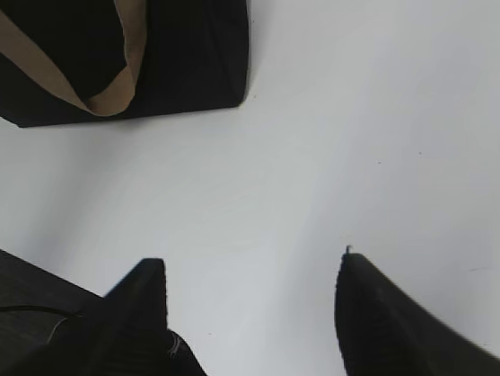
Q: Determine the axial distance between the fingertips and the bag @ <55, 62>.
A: Around 0.299 m
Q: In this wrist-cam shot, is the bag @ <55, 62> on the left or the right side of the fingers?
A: Left
